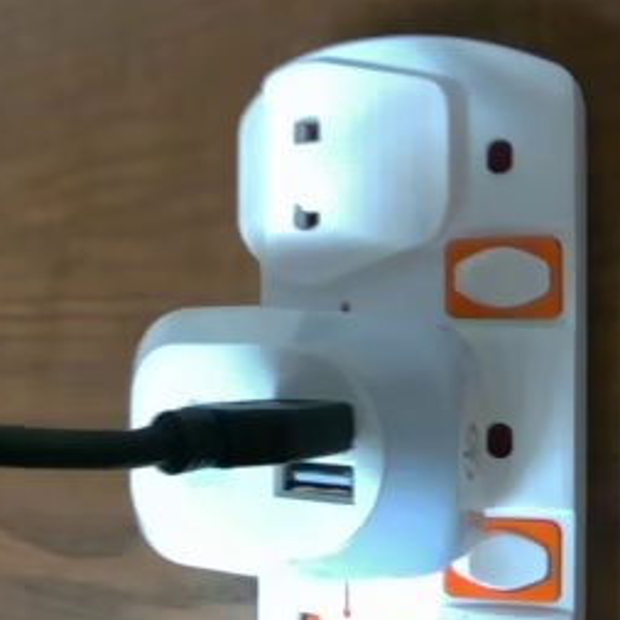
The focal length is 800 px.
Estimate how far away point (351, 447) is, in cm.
13.1
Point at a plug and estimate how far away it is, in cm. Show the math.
Location: (344, 133)
Opposite edges: (346, 62), (346, 273)
Span in pixels = 273 - 62 = 211 px
Physical span ≈ 4.5 cm
Depth = focal length * physical span / span in pixels = 800 * 4.5 / 211 = 17.1 cm
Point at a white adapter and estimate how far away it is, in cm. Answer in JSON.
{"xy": [403, 537], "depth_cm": 13.2}
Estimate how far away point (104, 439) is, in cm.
9.6
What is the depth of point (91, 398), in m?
0.238
